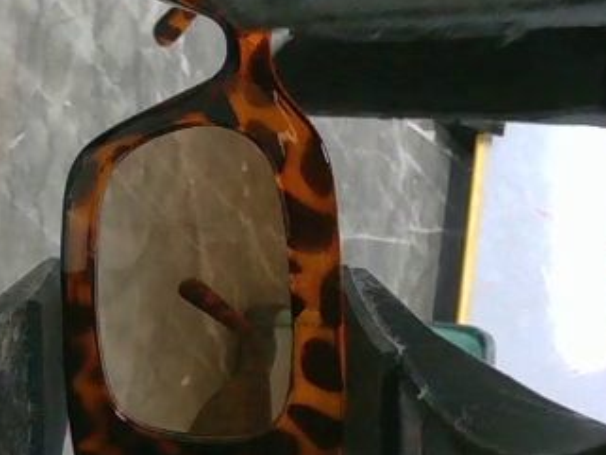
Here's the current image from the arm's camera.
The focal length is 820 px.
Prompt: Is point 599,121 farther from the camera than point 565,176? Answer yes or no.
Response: no

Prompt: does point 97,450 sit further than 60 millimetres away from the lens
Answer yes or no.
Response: yes

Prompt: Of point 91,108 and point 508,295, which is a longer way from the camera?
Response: point 508,295

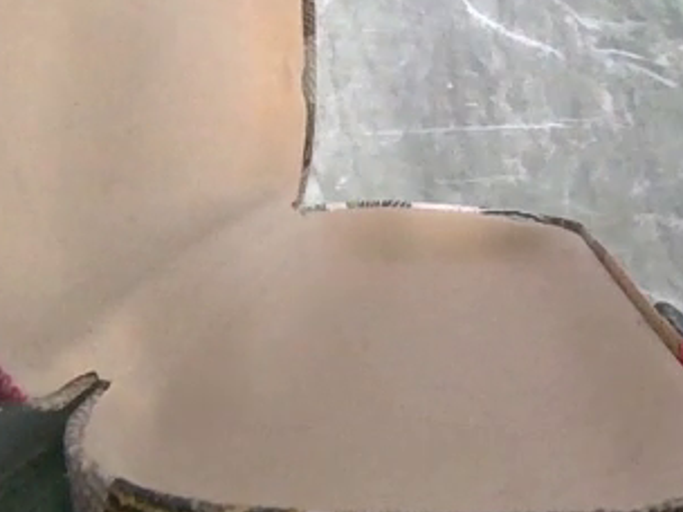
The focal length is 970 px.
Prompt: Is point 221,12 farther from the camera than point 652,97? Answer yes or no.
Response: no

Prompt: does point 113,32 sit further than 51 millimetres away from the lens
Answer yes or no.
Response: yes

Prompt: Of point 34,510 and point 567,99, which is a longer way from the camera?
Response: point 567,99

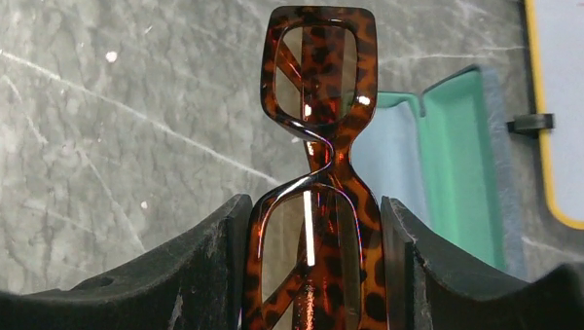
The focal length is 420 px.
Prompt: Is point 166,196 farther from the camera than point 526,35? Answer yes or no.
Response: no

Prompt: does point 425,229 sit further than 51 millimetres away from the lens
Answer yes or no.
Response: yes

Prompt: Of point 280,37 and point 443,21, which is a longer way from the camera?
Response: point 443,21

